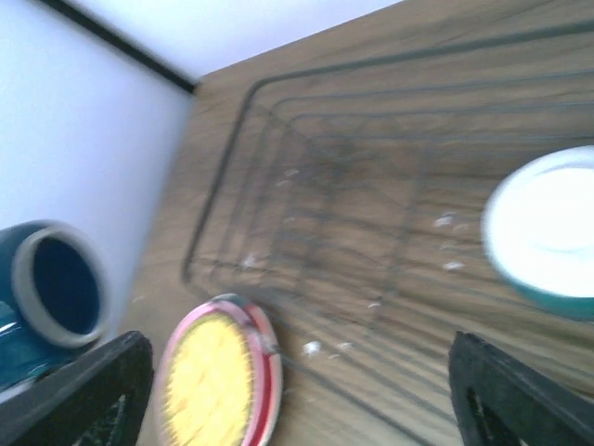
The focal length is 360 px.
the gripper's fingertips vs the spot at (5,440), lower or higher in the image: higher
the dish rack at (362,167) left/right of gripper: right
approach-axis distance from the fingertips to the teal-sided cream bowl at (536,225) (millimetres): 126
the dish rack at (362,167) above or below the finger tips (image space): above
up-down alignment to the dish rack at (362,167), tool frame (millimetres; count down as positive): 50
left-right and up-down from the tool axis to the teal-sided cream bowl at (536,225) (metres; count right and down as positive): (0.142, 0.021)
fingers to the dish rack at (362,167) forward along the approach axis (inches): 13.5
